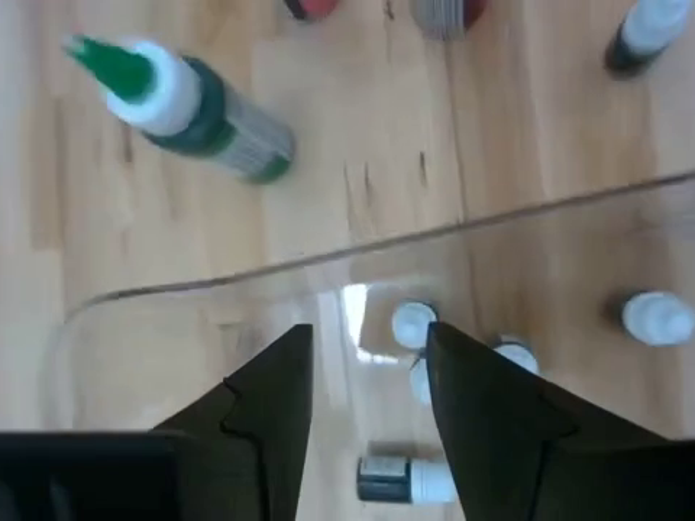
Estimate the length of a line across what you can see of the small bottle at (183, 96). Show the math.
Actual span ≈ 3.2 cm
Edge pixels: (151, 141), (206, 66)
Span in the image = √((206 - 151)² + (141 - 66)²) = 93 px
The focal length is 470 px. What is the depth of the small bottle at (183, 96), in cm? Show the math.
Distance from the camera = focal length × actual span / span in the image = 470 × 3.2 / 93 = 16.2 cm
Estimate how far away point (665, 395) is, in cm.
18.9
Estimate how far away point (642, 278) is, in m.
0.192
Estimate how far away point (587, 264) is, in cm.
19.8
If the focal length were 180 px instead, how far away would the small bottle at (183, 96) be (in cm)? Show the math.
Distance from the camera = focal length × actual span / span in the image = 180 × 3.2 / 93 = 6.2 cm
